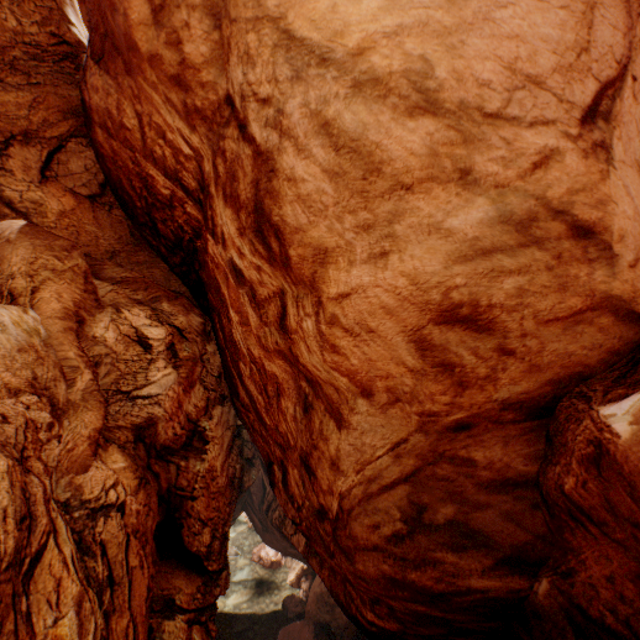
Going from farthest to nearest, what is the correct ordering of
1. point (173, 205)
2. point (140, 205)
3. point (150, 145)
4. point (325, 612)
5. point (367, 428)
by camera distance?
1. point (325, 612)
2. point (140, 205)
3. point (173, 205)
4. point (150, 145)
5. point (367, 428)

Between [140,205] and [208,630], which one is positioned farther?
[140,205]

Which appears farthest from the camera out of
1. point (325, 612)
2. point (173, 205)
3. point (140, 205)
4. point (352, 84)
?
point (325, 612)

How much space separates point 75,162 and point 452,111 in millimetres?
15046

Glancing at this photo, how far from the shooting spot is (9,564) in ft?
20.5

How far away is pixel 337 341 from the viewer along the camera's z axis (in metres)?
8.44

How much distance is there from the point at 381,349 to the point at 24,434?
24.0ft

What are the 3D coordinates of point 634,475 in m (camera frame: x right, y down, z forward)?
(5.32, 2.62, 6.41)

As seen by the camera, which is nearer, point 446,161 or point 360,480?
point 446,161

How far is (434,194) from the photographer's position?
289 inches

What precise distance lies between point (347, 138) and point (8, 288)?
9.33 metres

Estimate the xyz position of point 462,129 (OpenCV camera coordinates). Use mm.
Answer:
(2568, -3418, 6998)

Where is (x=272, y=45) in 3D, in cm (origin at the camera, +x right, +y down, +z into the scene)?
(-88, -520, 758)

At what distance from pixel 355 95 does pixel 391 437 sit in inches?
277

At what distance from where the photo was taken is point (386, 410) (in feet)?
29.1

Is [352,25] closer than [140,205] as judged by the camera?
Yes

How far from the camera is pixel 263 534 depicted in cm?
2015

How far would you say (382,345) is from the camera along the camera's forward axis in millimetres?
8113

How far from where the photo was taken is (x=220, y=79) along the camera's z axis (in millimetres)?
9356

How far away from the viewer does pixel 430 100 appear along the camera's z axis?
22.5 feet

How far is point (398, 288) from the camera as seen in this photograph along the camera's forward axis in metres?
7.52

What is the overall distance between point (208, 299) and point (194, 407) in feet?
13.9

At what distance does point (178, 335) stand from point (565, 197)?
1164 cm
